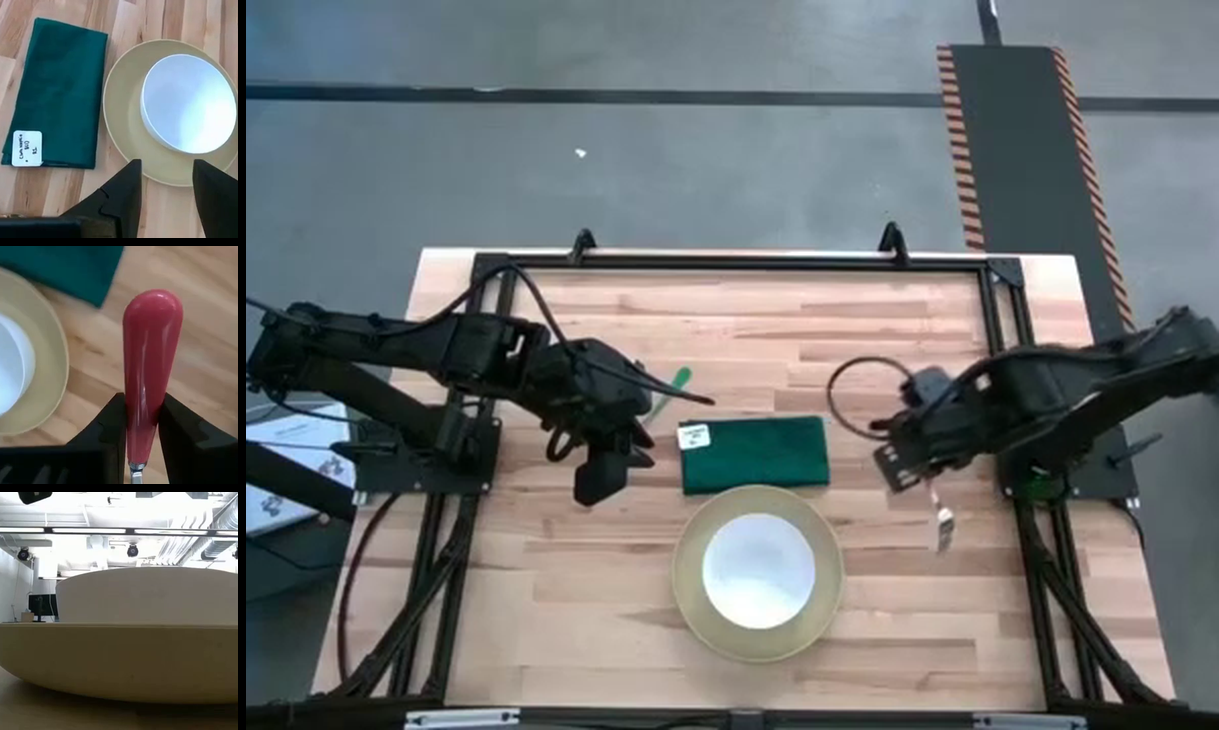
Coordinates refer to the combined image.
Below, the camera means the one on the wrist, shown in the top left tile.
How far are the fingers' ends from the white tag at [27, 149]? I need it in cm. Number only. Answer: 26.8
